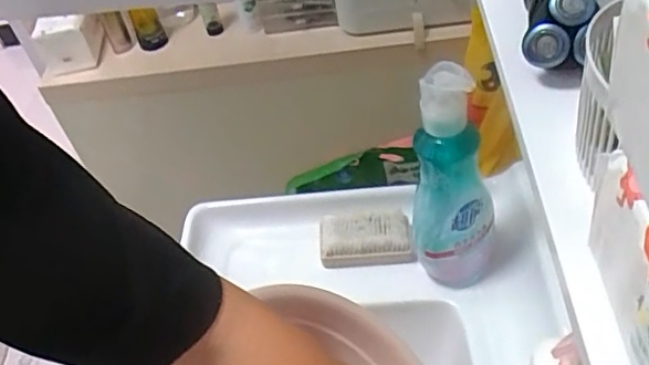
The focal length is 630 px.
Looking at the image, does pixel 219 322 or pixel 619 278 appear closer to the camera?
pixel 619 278

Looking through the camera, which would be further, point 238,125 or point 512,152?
point 238,125

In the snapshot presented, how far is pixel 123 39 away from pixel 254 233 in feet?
1.567

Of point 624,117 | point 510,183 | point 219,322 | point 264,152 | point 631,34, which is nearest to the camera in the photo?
point 631,34

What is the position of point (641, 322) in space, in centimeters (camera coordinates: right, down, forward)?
(13.8, 6.1, 27.6)

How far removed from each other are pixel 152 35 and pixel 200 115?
6.94 inches

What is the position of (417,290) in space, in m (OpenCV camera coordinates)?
(0.114, 0.132, 0.774)

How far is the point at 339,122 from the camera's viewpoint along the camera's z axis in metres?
1.056

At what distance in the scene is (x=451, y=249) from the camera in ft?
2.336

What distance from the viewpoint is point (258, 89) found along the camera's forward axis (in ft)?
3.458

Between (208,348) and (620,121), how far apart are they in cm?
24.0

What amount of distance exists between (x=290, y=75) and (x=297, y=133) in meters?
0.099

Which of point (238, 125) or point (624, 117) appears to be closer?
point (624, 117)

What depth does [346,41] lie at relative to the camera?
1058 millimetres

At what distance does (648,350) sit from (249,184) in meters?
0.806

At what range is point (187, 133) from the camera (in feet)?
3.391

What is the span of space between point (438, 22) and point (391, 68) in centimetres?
10.2

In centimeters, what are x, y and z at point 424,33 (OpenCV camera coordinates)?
(16.5, -24.6, 105.0)

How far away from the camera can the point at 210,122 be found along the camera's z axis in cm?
104.1

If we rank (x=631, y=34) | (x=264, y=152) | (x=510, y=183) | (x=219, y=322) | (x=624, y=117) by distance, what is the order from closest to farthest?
(x=631, y=34) < (x=624, y=117) < (x=219, y=322) < (x=510, y=183) < (x=264, y=152)

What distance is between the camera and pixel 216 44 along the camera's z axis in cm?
112.9

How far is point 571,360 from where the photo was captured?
0.506 metres

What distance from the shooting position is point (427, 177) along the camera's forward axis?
2.181ft
